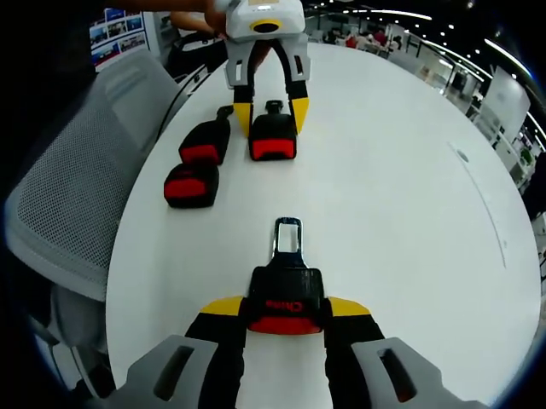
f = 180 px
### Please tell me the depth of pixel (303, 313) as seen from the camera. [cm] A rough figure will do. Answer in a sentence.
The camera is separated from pixel (303, 313) by 10 centimeters.

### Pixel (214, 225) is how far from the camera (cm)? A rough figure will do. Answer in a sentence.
From the viewpoint of this photo, pixel (214, 225) is 17 centimeters away.

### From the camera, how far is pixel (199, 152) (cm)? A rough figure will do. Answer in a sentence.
Pixel (199, 152) has a depth from the camera of 18 centimeters.

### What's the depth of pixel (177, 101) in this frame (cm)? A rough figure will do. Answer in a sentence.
In camera coordinates, pixel (177, 101) has a depth of 31 centimeters.

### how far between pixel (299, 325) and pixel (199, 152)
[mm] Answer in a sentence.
The straight-line distance between pixel (299, 325) and pixel (199, 152) is 189 millimeters.

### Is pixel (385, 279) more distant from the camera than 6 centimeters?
Yes

